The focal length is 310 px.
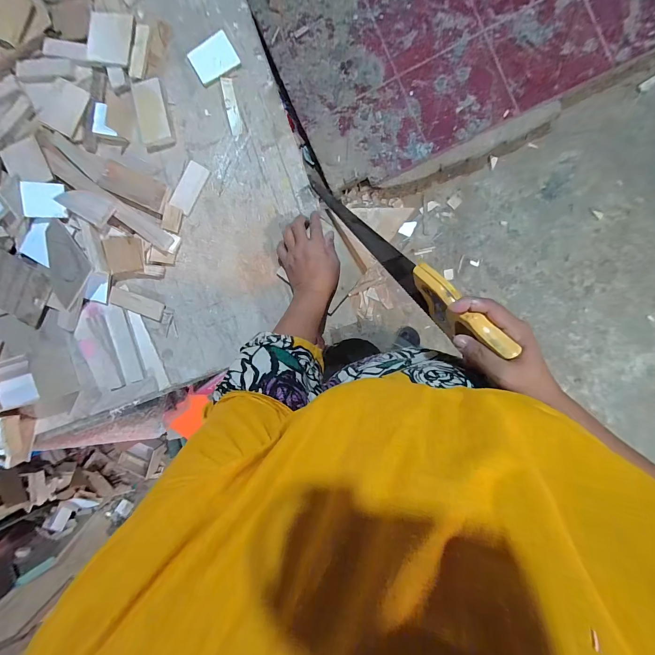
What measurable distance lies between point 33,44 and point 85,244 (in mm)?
360

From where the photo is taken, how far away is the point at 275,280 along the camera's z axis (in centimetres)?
54.1

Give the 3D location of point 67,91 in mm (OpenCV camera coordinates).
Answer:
(-465, -421, 547)

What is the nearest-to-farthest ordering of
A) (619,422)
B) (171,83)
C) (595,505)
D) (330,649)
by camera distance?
1. (330,649)
2. (595,505)
3. (171,83)
4. (619,422)

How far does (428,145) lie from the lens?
1.026 metres

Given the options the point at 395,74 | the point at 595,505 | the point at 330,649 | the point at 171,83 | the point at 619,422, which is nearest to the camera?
the point at 330,649

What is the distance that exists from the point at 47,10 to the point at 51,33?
3.4cm

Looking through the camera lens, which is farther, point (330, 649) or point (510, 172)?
point (510, 172)

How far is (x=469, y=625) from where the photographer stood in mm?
130

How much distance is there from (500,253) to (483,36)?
687 millimetres

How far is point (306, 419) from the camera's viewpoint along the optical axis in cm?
25.7

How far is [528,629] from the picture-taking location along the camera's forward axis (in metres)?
0.126

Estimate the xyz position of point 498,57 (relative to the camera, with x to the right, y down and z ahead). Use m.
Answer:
(0.544, -0.859, 0.973)

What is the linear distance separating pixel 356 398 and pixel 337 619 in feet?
0.490

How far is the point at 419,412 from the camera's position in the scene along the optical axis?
8.92 inches

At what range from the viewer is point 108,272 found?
0.545 metres

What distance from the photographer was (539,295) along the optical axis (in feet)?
3.687

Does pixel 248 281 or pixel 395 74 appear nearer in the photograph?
pixel 248 281

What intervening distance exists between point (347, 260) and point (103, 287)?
0.443 metres

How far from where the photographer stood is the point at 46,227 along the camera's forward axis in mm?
544

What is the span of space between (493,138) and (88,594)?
52.36 inches

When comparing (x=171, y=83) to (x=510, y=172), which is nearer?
(x=171, y=83)

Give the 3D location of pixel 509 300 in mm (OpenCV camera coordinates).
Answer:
(681, -101, 1145)
